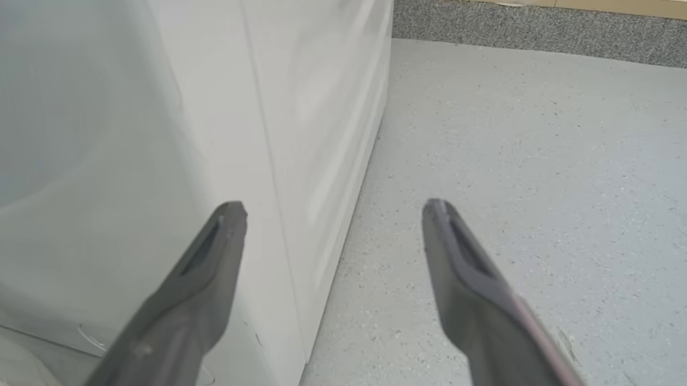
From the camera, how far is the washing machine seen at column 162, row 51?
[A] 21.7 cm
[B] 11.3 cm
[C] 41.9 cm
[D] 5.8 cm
[B] 11.3 cm
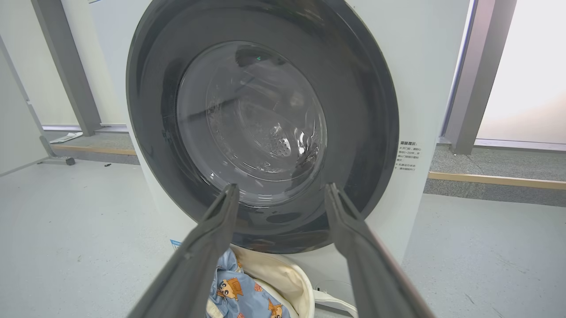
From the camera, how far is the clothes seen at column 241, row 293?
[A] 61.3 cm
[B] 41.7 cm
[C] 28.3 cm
[B] 41.7 cm
